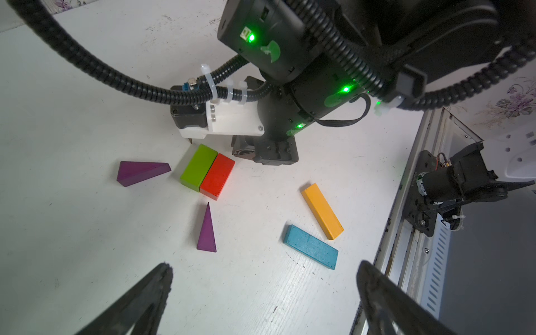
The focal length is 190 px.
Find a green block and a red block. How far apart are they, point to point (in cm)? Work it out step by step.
Green block: at (198, 168), depth ≈ 27.8 cm
Red block: at (218, 173), depth ≈ 28.3 cm
Gap across the image ≈ 3.0 cm
Depth gap = 28.3 - 27.8 = 0.5 cm
Total distance = √(gap across the image² + depth gap²) = √(3.0² + 0.5²) = 3.0 cm
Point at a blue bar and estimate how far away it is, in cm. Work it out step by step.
Position in the image: (306, 243)
Opposite edges: (286, 233), (336, 260)
Size in the image = √((336 - 286)² + (260 - 233)²) = 57 px
Actual size ≈ 9.2 cm
Distance from the camera = focal length × actual size / size in the image = 190 × 9.2 / 57 = 30.7 cm
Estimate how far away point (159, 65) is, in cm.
35.5
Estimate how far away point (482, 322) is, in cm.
35.6
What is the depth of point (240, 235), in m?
0.289
